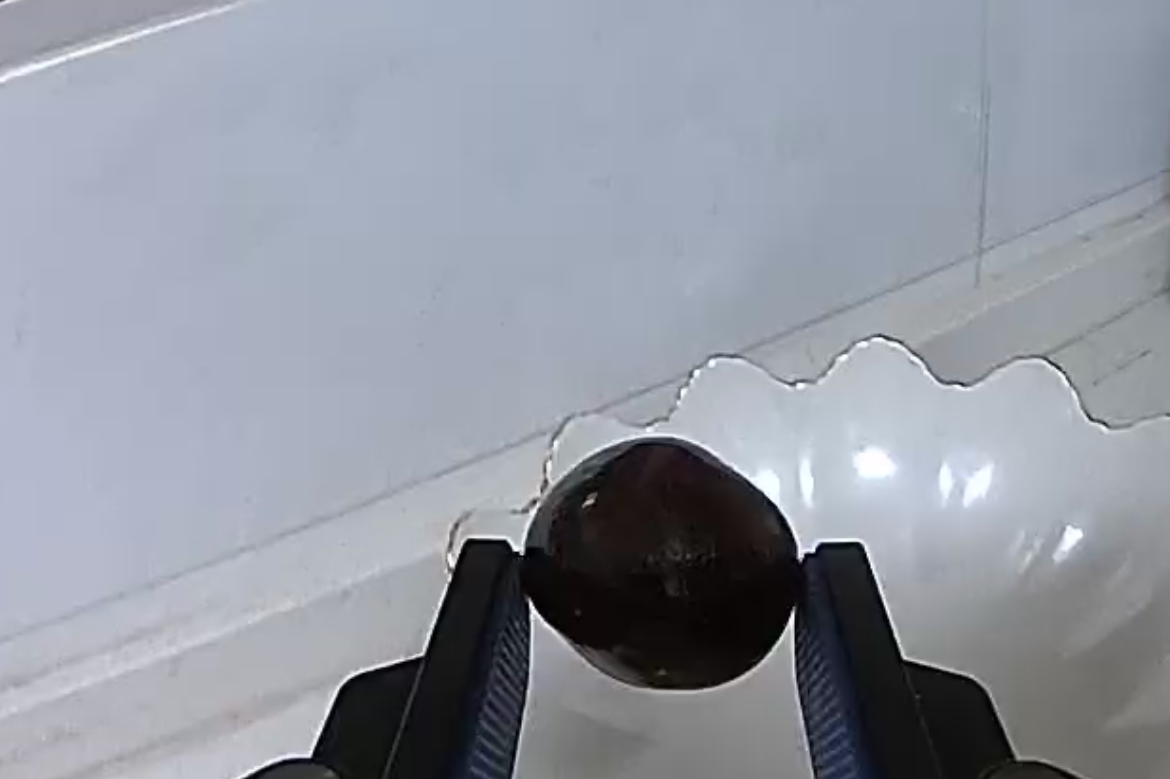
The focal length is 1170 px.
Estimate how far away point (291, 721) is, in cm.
39.2
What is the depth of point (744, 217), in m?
0.434
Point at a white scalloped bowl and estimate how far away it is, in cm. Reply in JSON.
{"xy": [1072, 605], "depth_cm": 38.5}
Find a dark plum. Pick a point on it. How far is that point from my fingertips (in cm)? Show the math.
Where the fingertips would meet: at (657, 583), depth ≈ 13.1 cm
Dark plum: at (660, 561), depth ≈ 11.6 cm
Forward = object depth - fingertip depth = 11.6 - 13.1 = -1.5 cm
Right of the fingertips ≈ 0.0 cm
Down from the fingertips ≈ -0.6 cm
Total distance = sqrt(forward^2 + right^2 + down^2) = sqrt((-1.5)^2 + 0.0^2 + (-0.6)^2) = 1.6 cm
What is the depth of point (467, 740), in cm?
8.5
